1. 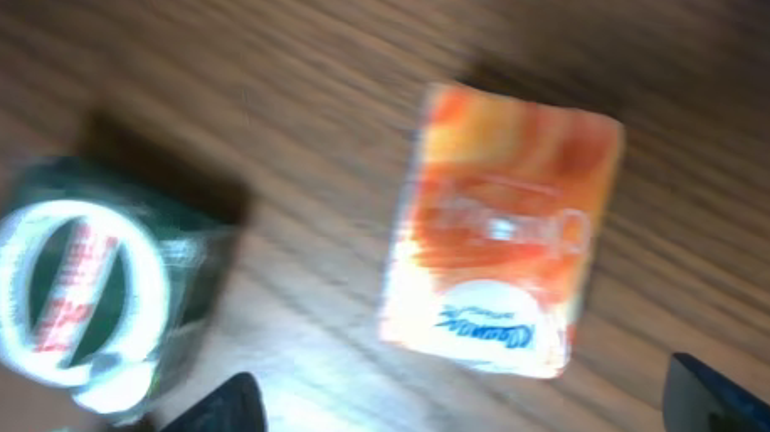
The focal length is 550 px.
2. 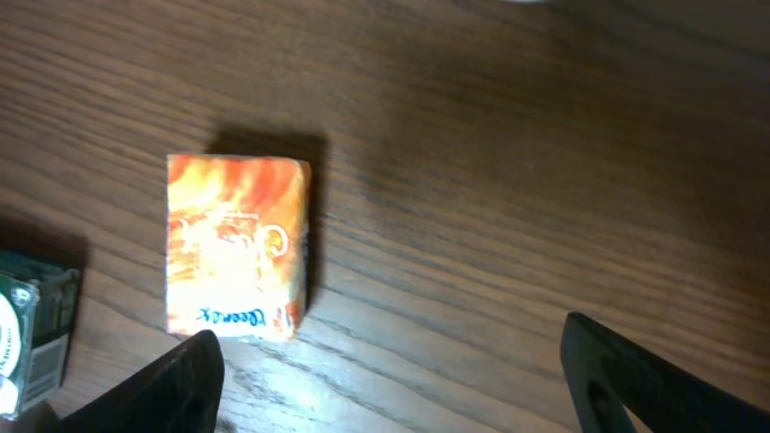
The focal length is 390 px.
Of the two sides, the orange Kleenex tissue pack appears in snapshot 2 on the left.
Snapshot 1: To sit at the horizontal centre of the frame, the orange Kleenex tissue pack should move left.
